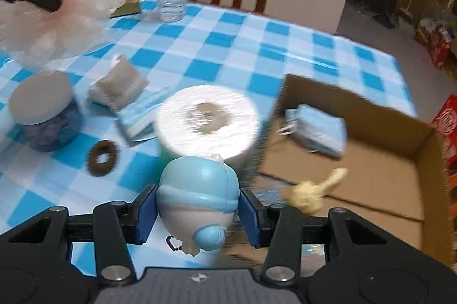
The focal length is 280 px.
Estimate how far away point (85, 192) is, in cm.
31.5
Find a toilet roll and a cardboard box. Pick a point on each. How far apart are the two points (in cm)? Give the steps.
Toilet roll: at (205, 120), depth ≈ 26.4 cm
Cardboard box: at (394, 184), depth ≈ 31.0 cm
Gap in the image plane ≈ 27.7 cm
Depth gap = 31.0 − 26.4 = 4.6 cm
Distance = √(gap in the image plane² + depth gap²) = √(27.7² + 4.6²) = 28.1 cm
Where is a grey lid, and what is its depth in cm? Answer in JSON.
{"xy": [43, 95], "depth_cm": 32.5}
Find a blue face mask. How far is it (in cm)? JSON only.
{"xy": [136, 119], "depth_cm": 36.7}
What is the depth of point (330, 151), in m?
0.34
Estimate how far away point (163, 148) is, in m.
0.25
